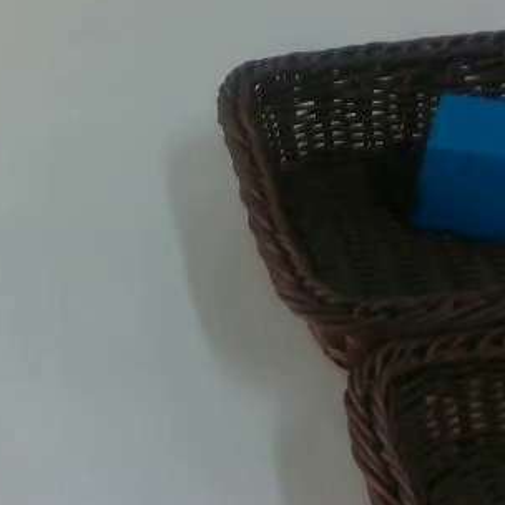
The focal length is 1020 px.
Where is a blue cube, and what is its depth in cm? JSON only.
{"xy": [482, 138], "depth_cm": 49.5}
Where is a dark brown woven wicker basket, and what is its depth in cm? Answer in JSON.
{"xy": [324, 127], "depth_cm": 55.6}
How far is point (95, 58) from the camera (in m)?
0.668
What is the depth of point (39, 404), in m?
0.486
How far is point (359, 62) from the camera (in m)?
0.541
